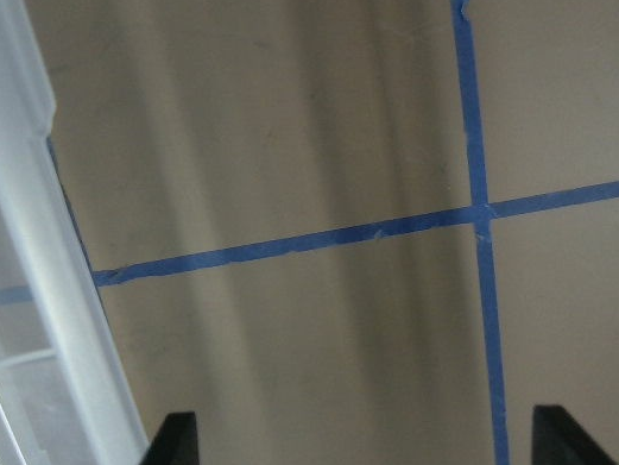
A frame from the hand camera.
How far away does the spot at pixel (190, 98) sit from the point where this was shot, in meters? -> 0.300 m
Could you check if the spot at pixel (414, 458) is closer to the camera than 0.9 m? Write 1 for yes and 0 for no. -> 1
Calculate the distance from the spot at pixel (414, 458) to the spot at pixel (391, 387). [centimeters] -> 5.8 cm
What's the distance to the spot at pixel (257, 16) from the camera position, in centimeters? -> 28.9 cm
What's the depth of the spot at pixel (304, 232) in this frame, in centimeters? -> 32.5 cm
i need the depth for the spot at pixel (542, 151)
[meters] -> 0.315 m
